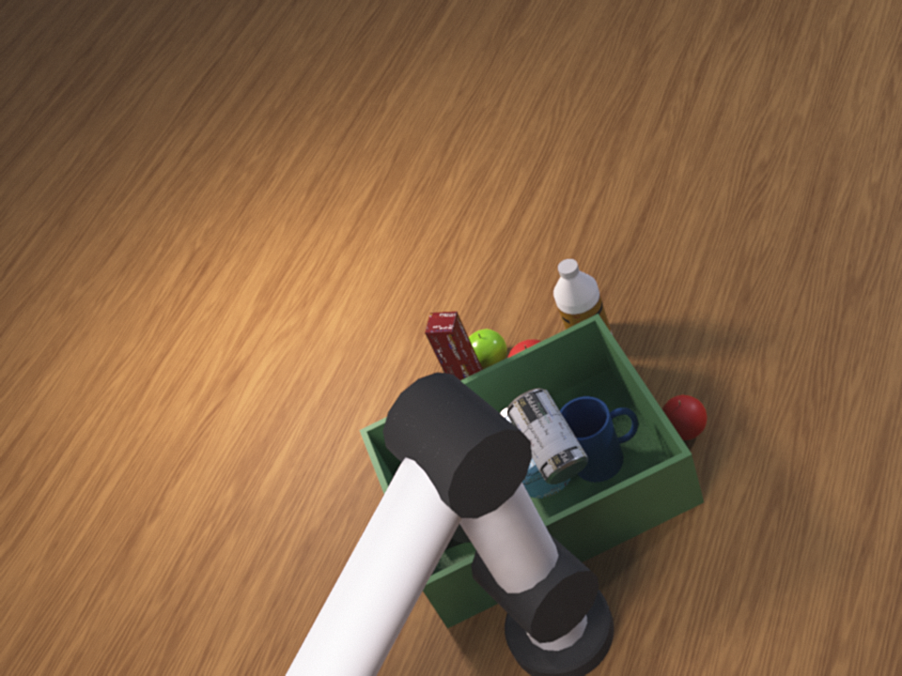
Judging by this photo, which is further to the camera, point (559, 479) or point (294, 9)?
point (294, 9)

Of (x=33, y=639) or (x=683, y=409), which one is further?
(x=33, y=639)

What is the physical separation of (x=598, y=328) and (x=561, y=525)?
1.128 ft

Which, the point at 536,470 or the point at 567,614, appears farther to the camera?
the point at 536,470

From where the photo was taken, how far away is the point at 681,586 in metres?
1.53

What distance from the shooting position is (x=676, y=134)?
212.0cm

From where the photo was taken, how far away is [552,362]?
175.4cm

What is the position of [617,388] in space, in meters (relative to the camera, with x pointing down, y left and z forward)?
(0.078, -0.258, 1.776)

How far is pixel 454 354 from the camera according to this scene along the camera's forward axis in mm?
1721

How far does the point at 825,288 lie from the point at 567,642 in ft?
2.32

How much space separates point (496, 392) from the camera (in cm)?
175.6

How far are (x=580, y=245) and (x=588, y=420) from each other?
0.43 metres

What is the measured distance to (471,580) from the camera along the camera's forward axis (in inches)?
60.65

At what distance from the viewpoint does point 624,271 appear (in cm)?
193.5

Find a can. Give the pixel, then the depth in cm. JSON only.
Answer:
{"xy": [548, 436], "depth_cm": 155.7}

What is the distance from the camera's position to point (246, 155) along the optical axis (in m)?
2.50

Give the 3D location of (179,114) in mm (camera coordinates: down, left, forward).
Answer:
(-525, 635, 2688)

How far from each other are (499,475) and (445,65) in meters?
1.50
